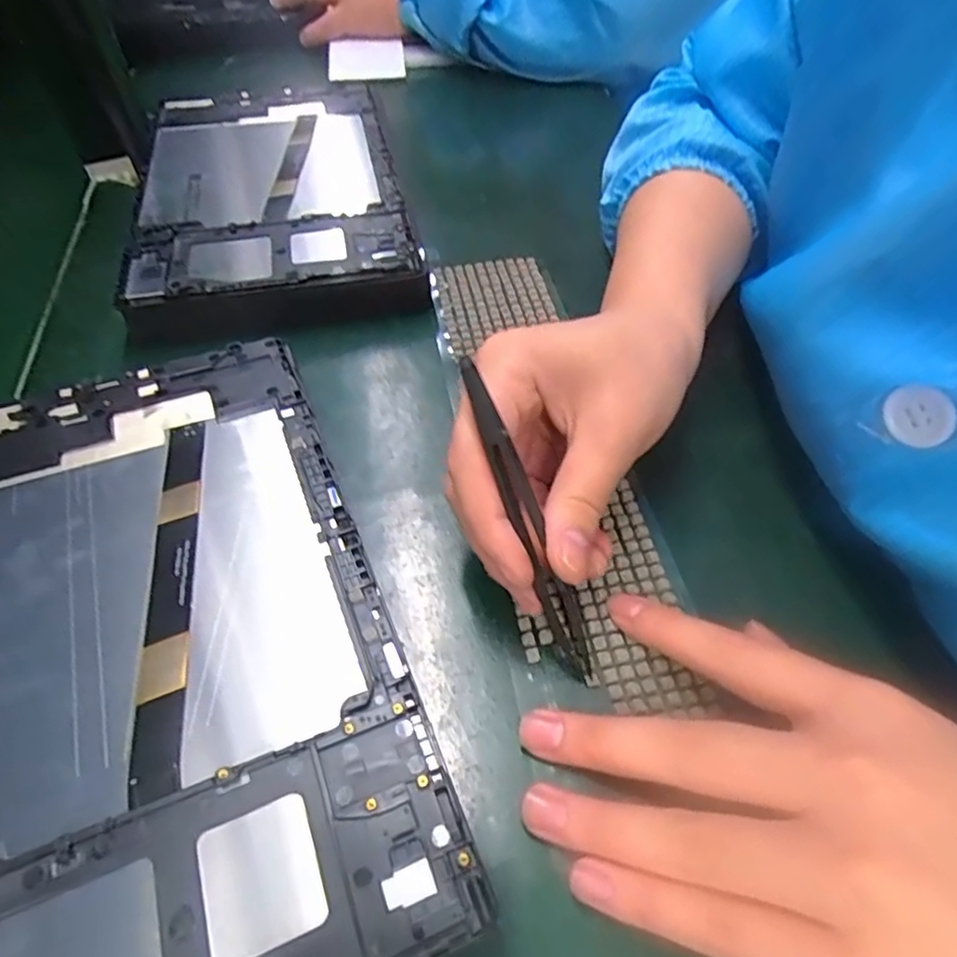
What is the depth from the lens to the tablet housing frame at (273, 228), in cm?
39.4
